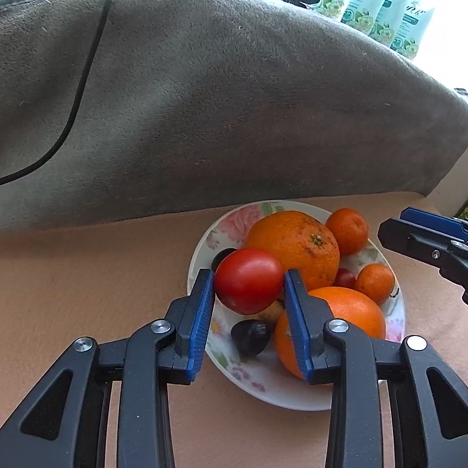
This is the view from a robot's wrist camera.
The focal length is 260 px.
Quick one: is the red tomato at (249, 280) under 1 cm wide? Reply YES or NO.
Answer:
NO.
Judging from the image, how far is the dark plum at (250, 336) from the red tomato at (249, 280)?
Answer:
6.1 cm.
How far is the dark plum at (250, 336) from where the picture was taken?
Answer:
14.6 cm.
